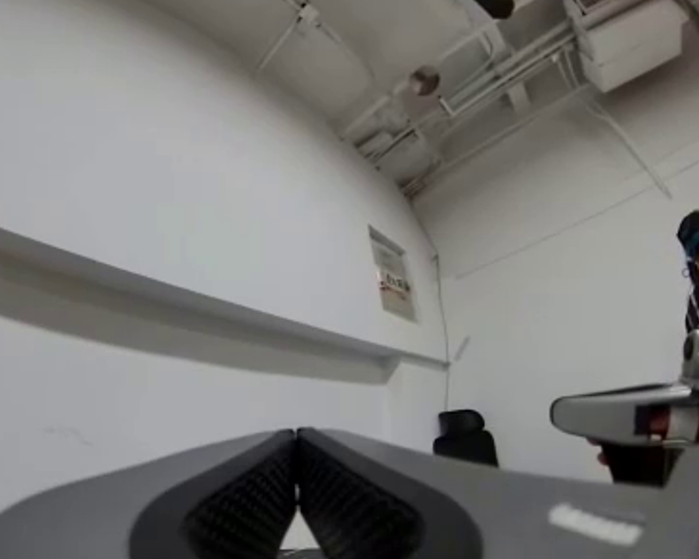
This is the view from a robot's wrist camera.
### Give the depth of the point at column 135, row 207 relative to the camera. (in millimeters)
Roughly 614mm from the viewpoint.

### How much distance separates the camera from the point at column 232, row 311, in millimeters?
Estimated at 828mm.

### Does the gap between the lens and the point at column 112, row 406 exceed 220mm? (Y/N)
Y

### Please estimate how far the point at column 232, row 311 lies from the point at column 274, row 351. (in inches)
Looks like 11in.

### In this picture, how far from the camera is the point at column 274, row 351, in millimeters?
Roughly 1022mm.

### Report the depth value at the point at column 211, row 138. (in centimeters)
Roughly 95cm.

